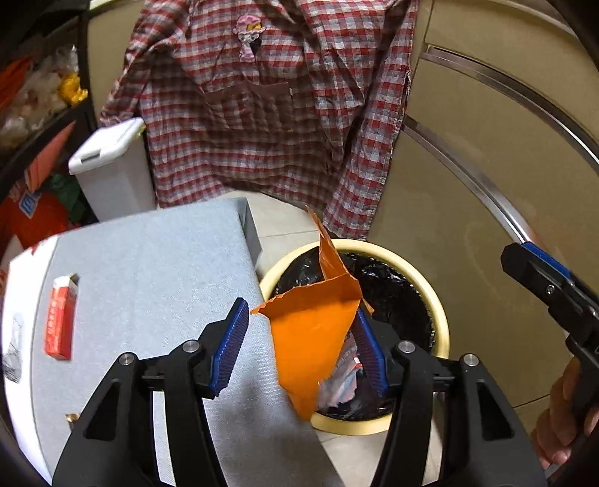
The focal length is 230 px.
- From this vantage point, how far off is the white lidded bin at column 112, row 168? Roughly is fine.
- Close to 0.41 m.
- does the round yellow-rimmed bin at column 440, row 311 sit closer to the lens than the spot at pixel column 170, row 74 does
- Yes
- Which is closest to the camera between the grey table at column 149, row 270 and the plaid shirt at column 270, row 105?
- The closer one is the grey table.
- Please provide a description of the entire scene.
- A black gripper with blue pads holds a torn orange piece of material in front of a round, pale-yellow-rimmed bin with a black liner. To the left is a grey-covered surface with a small red and white box on it, and a white lidded container stands behind it. A red checked garment is visible at the top, and part of a hand appears at the lower right.
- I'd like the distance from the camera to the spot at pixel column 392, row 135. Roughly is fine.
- 0.43 m.
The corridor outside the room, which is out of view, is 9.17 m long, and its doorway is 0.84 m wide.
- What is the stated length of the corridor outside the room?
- 9.17 m
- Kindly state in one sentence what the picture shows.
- The picture shows a gripper holding a torn orange item near a lined bin, beside a grey-covered surface and a checked garment.
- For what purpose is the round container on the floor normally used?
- Holding rubbish
